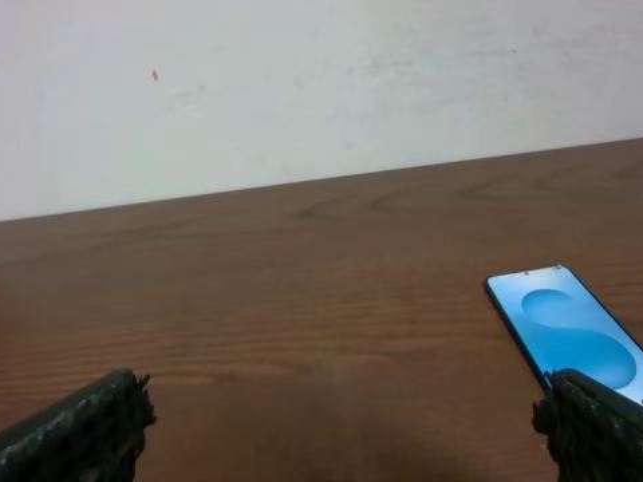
### sideways offset the phone vs gripper
Right: 165 millimetres

### What is the forward (approach-axis) distance from the jaw tips to the phone?
177 millimetres

